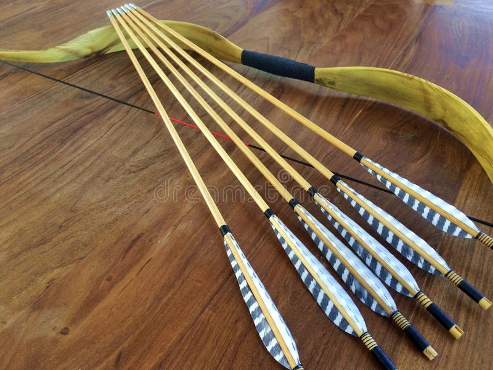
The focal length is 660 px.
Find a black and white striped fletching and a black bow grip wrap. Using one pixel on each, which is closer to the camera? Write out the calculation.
Black and white striped fletching: pixel (320, 282), depth ≈ 56.4 cm
Black bow grip wrap: pixel (278, 65), depth ≈ 78.8 cm
Depths: 56.4 < 78.8
Closer: black and white striped fletching
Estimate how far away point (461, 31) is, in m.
0.832
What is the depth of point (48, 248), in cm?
64.8
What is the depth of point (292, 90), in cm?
78.6
